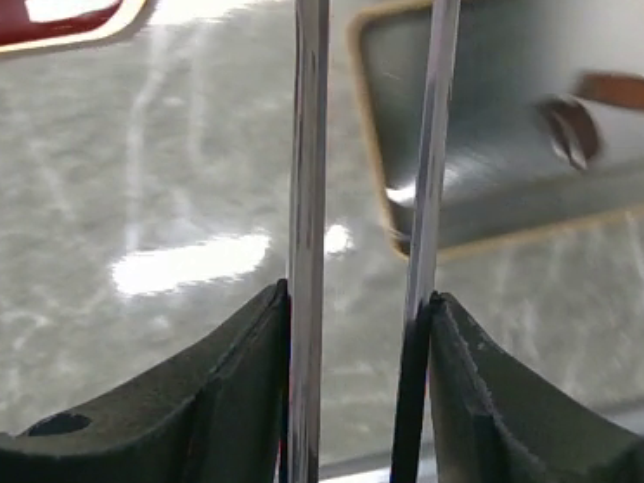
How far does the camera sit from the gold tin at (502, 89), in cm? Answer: 33.7 cm
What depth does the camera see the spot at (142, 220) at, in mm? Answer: 363 mm
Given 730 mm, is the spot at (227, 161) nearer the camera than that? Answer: yes
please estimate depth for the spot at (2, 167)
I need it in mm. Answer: 358 mm
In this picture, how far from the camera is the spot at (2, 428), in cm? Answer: 39.7 cm
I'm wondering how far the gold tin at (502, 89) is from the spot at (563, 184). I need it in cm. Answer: 6.1 cm
